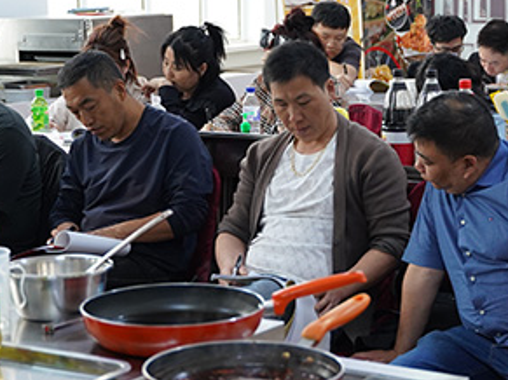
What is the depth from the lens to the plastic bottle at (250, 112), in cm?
570.7
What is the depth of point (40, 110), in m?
6.156
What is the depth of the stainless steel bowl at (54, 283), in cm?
234.2
